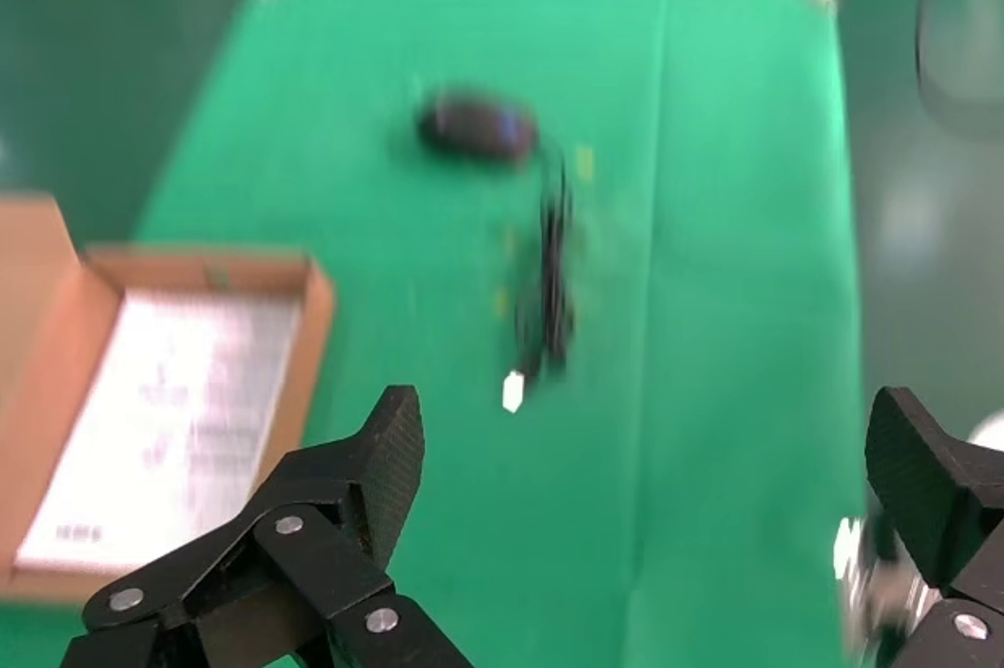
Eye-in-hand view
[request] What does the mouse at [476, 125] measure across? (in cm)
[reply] about 4.9 centimetres
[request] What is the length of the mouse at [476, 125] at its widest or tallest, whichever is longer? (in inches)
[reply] about 3.5 inches
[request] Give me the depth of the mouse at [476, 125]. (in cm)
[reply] about 51.3 centimetres
